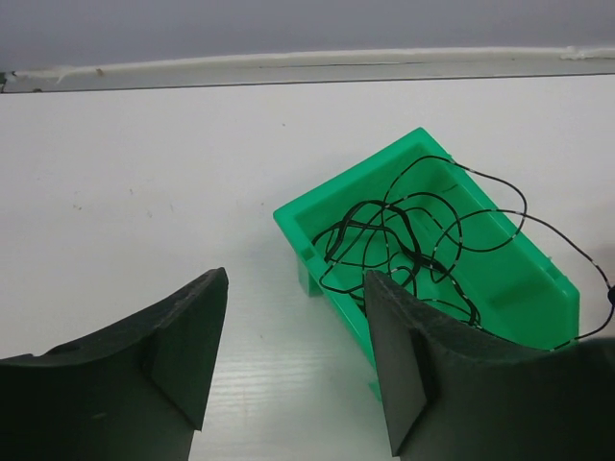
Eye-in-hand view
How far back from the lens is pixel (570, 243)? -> Approx. 11.9 inches
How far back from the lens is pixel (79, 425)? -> Approx. 2.4 inches
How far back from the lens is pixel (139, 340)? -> Approx. 3.1 inches
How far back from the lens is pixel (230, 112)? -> Approx. 14.1 inches
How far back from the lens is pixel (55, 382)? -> Approx. 2.1 inches
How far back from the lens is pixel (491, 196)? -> Approx. 12.6 inches
